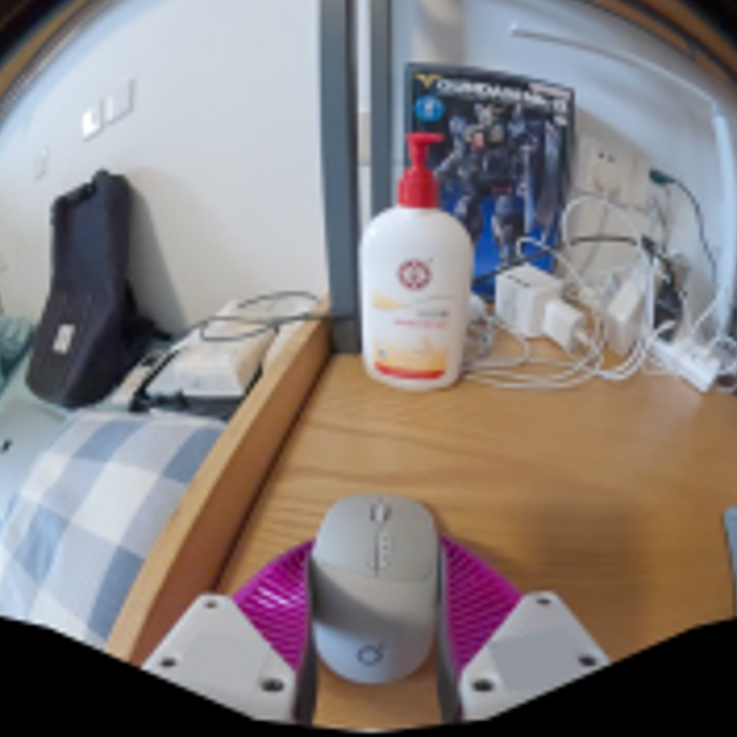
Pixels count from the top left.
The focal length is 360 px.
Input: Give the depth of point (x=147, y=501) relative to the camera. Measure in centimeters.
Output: 24.6cm
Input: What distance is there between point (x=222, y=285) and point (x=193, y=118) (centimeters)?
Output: 32.5cm
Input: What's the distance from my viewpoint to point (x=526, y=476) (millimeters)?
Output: 232mm
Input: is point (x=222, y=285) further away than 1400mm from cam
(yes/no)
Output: No
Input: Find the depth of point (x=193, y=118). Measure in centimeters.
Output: 43.7cm
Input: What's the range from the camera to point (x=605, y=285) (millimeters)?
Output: 365mm
